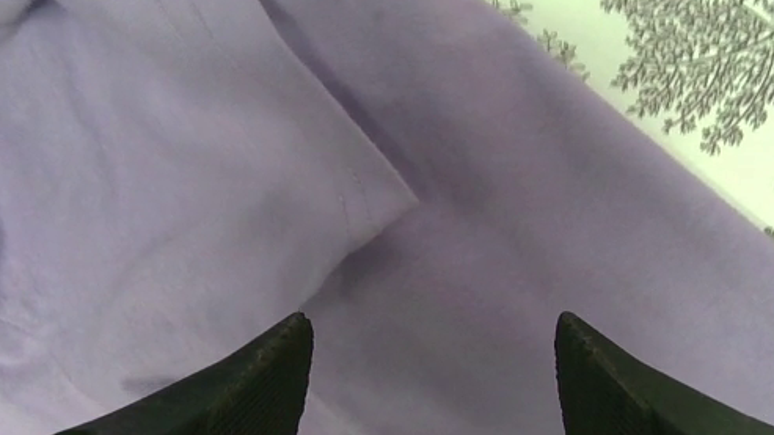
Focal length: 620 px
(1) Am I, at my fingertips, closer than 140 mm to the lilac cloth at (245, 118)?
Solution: yes
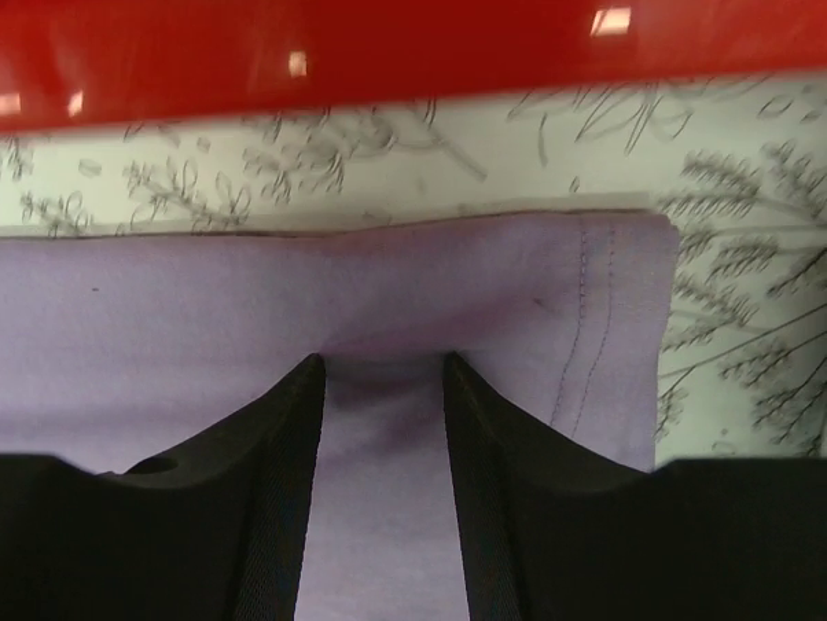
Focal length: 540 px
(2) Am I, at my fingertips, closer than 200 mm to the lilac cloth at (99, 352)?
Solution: yes
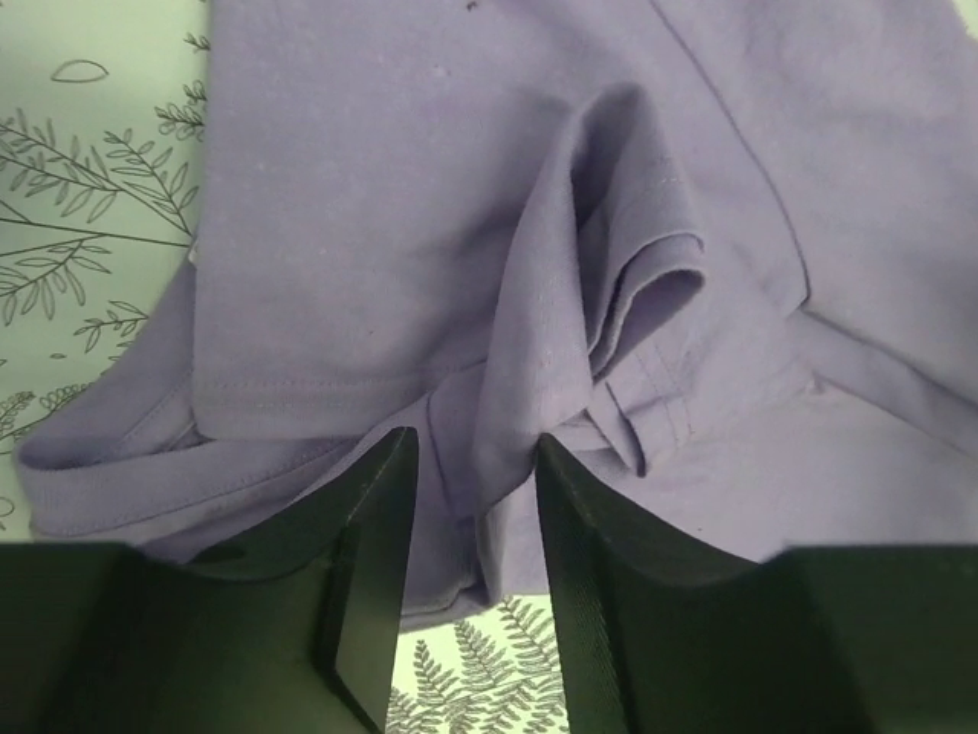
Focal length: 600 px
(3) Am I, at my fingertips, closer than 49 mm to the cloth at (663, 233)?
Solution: no
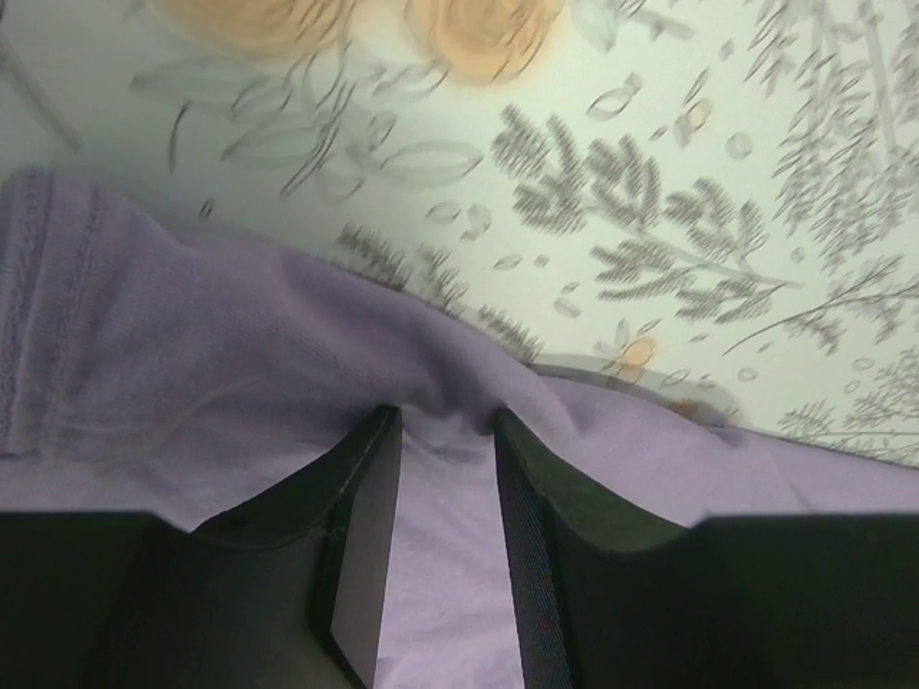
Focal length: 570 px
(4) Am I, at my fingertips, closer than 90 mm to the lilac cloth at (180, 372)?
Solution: yes
